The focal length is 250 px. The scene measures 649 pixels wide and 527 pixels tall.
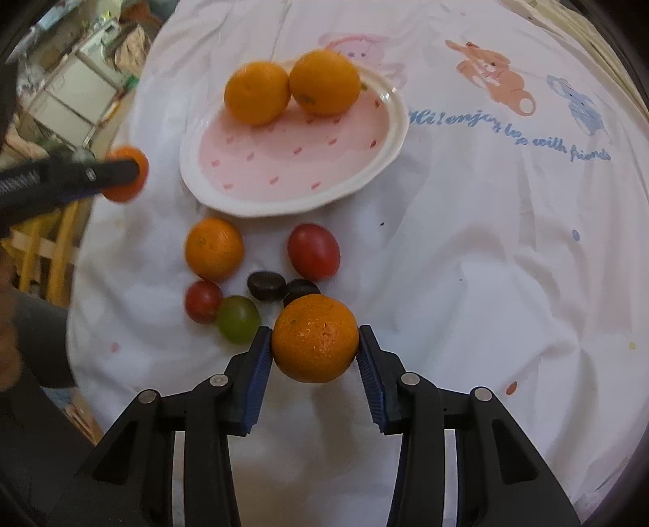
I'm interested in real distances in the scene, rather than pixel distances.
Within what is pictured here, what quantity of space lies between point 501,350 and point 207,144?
295mm

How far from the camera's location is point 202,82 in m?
0.228

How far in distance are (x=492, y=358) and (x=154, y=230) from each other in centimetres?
28.6

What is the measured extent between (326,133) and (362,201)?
7.8 cm

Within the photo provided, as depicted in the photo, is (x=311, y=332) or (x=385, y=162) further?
(x=385, y=162)

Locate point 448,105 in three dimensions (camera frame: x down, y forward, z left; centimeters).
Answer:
(-14.8, 16.5, -12.0)

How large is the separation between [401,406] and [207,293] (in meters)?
0.141

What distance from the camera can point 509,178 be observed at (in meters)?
0.146

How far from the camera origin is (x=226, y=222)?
0.169 metres

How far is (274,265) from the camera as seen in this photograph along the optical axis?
0.176 meters

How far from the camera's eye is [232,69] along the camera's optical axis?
0.226 m

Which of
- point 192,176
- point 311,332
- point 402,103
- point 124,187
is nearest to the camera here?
point 311,332

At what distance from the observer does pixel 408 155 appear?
0.553 ft

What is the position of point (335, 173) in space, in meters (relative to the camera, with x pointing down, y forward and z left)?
(-0.073, 0.180, -0.015)

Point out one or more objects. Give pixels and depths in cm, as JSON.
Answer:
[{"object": "large red tomato", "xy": [313, 251], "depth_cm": 15.3}, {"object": "plate", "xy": [292, 162], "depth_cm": 19.5}]

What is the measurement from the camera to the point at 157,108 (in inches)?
8.71

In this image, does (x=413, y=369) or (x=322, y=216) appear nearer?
(x=413, y=369)

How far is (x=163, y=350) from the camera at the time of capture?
0.168 metres
